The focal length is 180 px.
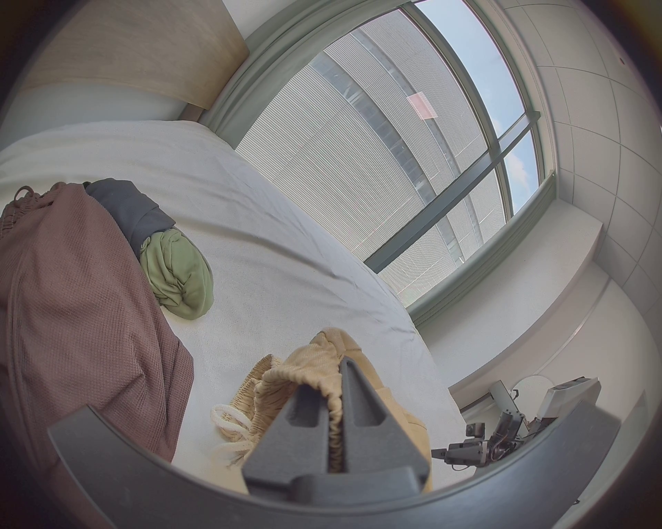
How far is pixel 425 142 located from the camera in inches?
42.44

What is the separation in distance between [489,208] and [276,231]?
2.029 meters

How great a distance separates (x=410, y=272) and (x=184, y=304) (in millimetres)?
1709

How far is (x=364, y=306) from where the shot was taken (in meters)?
0.716

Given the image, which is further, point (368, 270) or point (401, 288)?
point (401, 288)

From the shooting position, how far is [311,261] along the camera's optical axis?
0.607 m

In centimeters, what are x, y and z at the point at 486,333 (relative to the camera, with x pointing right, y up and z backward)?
(164.5, -72.4, -143.8)

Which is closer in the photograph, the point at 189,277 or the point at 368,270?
the point at 189,277

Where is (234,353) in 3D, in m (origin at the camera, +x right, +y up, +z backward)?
(-0.131, -0.121, -0.211)

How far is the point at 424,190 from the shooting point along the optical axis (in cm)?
130.2

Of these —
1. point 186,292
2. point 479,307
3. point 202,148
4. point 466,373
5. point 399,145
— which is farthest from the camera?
point 479,307

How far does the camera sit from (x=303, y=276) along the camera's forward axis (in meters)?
0.500

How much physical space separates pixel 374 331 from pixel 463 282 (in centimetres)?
162.5

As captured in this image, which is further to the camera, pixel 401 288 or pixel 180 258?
pixel 401 288

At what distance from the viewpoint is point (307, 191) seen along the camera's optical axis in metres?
1.158

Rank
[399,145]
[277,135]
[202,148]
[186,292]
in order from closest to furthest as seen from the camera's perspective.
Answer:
[186,292] < [202,148] < [277,135] < [399,145]

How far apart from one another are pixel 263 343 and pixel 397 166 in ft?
4.487

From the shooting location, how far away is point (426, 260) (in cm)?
157.2

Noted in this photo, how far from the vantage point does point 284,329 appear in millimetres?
316

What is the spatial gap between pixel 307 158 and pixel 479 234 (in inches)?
71.63

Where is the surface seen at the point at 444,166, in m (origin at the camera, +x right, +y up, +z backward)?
(0.933, 0.805, -1.204)

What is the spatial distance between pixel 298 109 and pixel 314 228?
29.73 inches

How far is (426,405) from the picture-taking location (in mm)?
489
